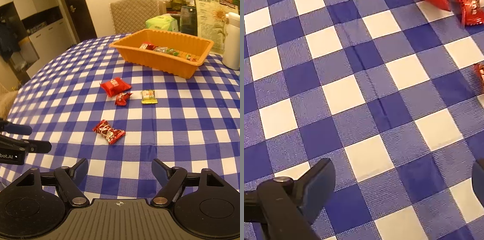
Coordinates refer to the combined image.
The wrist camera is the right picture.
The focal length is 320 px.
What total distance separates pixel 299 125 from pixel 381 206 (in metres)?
0.086

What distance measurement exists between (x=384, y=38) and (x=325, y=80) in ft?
0.208

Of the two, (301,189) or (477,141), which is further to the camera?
(477,141)

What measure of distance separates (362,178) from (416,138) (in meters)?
0.048

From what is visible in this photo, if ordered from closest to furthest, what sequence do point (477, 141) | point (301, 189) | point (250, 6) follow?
point (301, 189), point (477, 141), point (250, 6)

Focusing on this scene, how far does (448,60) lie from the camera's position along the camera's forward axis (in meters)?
0.253

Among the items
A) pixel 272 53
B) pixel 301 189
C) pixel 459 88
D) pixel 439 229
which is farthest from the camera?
pixel 272 53

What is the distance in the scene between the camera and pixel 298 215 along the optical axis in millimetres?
81

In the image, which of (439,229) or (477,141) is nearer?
(439,229)

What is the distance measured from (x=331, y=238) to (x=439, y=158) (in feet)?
0.305

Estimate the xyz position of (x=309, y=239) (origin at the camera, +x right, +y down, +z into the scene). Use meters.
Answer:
(-0.014, 0.028, 0.071)

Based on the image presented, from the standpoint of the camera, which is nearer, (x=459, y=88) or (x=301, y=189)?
(x=301, y=189)

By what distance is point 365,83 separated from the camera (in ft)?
0.816

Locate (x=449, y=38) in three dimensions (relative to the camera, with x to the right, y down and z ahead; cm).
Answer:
(7.4, -7.1, 26.3)

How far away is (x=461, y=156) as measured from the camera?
0.216 meters

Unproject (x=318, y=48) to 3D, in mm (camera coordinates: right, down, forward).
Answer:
(-41, -61, 267)

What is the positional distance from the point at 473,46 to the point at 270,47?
18.1cm

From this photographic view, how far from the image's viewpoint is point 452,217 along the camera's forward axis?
0.654 ft

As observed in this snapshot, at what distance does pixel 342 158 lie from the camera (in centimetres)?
22.3

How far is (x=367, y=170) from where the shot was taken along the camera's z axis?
0.218m

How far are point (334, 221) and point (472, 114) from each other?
0.127 metres

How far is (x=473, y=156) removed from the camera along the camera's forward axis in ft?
0.707

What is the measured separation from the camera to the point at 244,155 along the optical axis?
230 mm
